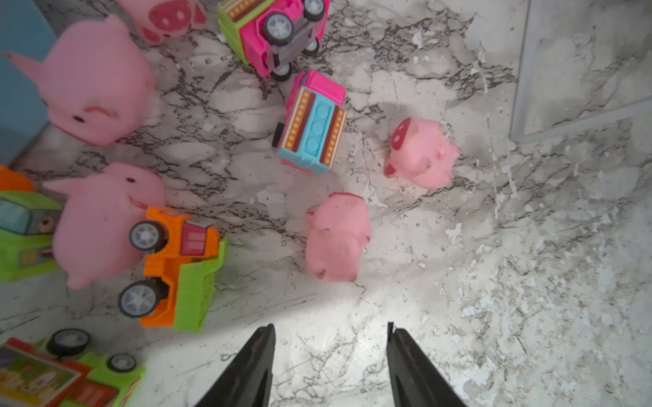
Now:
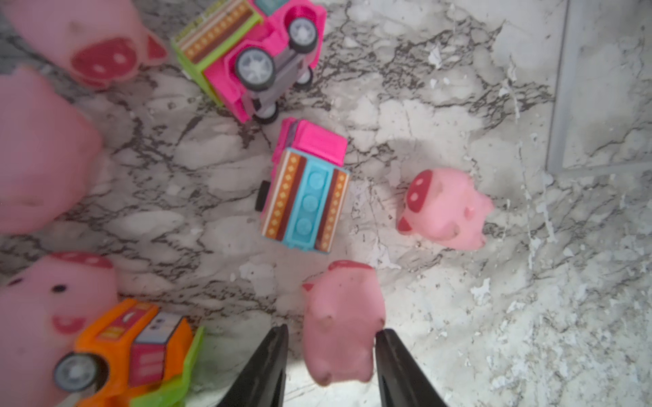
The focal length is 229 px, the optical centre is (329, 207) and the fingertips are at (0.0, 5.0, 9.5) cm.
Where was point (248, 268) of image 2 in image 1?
[264, 194]
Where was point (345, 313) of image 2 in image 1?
[340, 227]
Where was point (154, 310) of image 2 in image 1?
[192, 215]
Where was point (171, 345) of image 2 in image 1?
[210, 232]
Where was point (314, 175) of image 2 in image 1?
[320, 107]
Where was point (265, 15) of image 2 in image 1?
out of view
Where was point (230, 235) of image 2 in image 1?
[250, 167]
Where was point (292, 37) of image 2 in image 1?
[306, 7]
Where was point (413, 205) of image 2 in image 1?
[395, 145]
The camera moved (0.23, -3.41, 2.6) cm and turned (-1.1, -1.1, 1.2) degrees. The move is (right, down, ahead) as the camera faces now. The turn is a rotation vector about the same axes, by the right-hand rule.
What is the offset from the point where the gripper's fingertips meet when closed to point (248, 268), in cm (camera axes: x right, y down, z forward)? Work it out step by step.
Same point in image 1: (264, 194)
Lens distortion: small
Without the rotation = (264, 194) rotated by (1.1, 1.1, -1.2) degrees = (268, 191)
Shift in y = 191 − 268 = -77 px
Pixels from centre = 191 − 207 = -16 px
Depth = (focal length × move down − pixels from centre × move ahead) ÷ shift = (229 × (-3.41) − (-16) × 2.6) ÷ (-77) = (-780.89 − (-41.6)) ÷ (-77) = -739.29 ÷ (-77) = 9.6 cm
Right of the camera ≈ -3.4 cm
Down from the camera ≈ 2.4 cm
From the fingertips = (right, down, depth) − fingertips = (-3.4, 2.4, 9.6) − (0.0, 5.0, 9.5) = (-3.4, -2.6, 0.1) cm
Would the fingertips close on that exact spot? no
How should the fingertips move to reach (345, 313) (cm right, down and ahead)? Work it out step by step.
Same point in image 1: (340, 227)
Lens distortion: small
Without the rotation = (340, 227) rotated by (1.1, 1.1, -1.2) degrees = (345, 222)
Shift in y = 222 − 313 = -91 px
Pixels from centre = 222 − 207 = 15 px
Depth = (focal length × move down − pixels from centre × move ahead) ÷ shift = (229 × (-3.41) − 15 × 2.6) ÷ (-91) = (-780.89 − 39) ÷ (-91) = -819.89 ÷ (-91) = 9.0 cm
Right of the camera ≈ 0.6 cm
Down from the camera ≈ 3.9 cm
From the fingertips = (right, down, depth) − fingertips = (0.6, 3.9, 9.0) − (0.0, 5.0, 9.5) = (0.6, -1.1, -0.5) cm
Would the fingertips close on that exact spot? maybe
